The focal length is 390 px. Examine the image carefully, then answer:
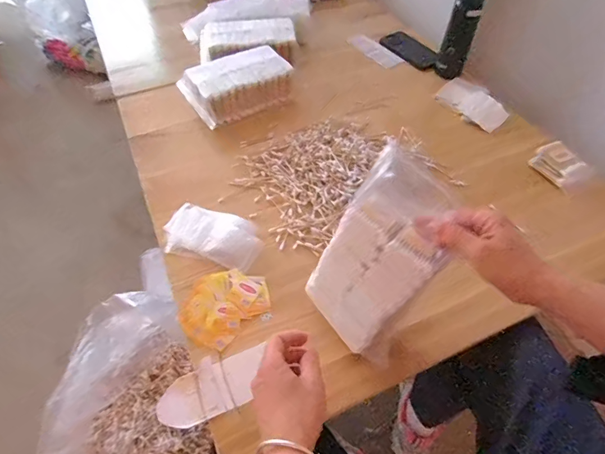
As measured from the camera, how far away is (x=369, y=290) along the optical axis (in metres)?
0.443

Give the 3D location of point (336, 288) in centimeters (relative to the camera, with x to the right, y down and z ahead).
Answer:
(4.2, 7.6, 48.0)

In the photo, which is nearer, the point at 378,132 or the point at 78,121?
the point at 378,132

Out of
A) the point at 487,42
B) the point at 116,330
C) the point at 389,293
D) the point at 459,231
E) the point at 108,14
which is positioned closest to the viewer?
the point at 459,231

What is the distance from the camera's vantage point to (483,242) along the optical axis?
36.9 centimetres

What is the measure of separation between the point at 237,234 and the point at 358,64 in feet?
1.739

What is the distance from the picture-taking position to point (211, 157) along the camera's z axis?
2.405 feet

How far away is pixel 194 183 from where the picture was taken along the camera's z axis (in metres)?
0.694

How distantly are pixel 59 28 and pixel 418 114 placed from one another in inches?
69.92

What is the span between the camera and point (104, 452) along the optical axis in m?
0.799

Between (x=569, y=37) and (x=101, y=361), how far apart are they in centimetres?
109.0

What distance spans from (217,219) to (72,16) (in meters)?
1.725

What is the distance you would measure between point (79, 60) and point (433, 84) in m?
1.546

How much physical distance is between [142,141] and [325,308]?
0.508 meters

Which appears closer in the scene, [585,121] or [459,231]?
[459,231]

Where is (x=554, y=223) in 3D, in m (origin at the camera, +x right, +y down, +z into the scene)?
(0.424, -0.006, 0.657)

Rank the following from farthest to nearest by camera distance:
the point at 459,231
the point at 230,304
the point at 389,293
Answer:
the point at 230,304, the point at 389,293, the point at 459,231

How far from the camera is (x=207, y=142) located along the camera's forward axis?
75.6 centimetres

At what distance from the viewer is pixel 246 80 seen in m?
0.745

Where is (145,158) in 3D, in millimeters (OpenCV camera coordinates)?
(-294, -128, 731)

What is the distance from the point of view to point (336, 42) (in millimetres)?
921

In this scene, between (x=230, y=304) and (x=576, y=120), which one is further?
(x=576, y=120)

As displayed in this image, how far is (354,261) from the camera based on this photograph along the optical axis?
44.4 cm
